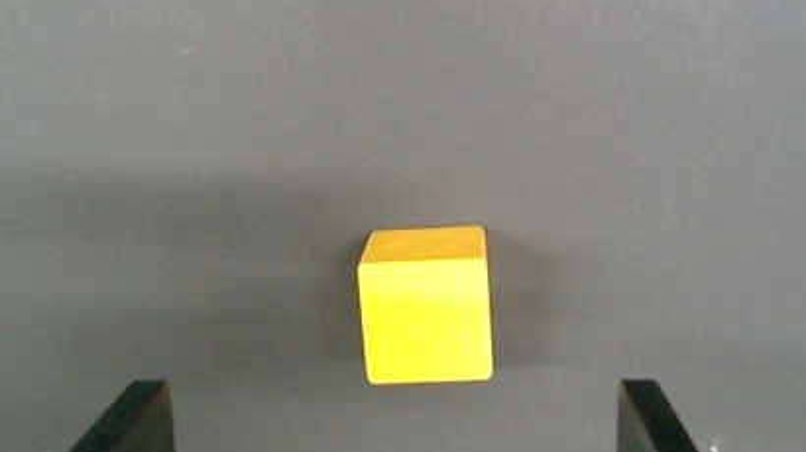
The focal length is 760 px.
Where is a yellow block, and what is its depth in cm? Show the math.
Pixel: (421, 278)
Edges: (360, 309), (487, 302)
Size in pixels = √((487 - 360)² + (309 - 302)²) = 127 px
Actual size ≈ 4.9 cm
Distance = focal length · actual size / size in pixels = 760 · 4.9 / 127 = 29.3 cm
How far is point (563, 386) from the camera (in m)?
0.347
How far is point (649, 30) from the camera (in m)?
0.323
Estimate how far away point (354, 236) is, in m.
0.341
